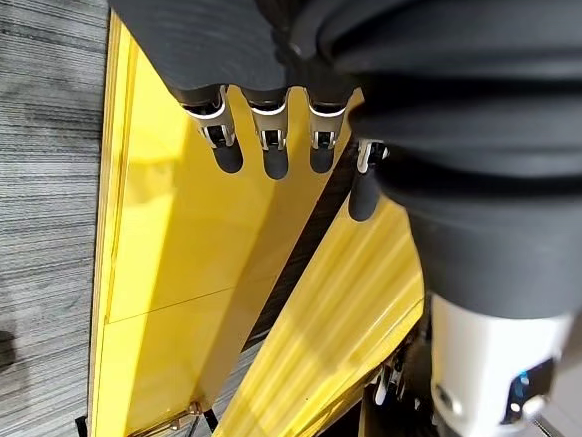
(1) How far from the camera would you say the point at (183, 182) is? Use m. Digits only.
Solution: 0.487
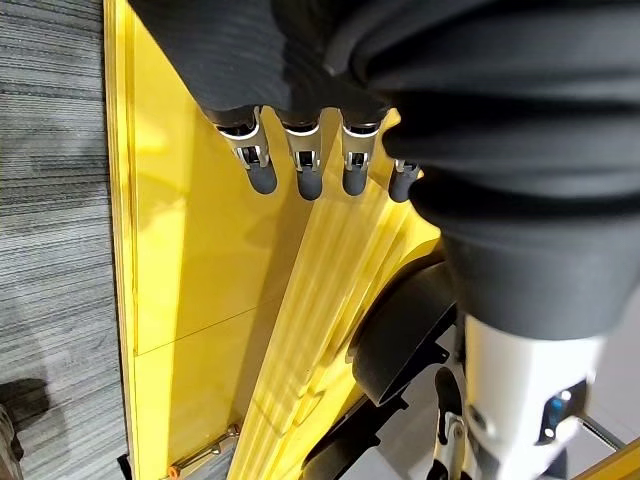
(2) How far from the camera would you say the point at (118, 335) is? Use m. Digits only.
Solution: 0.771
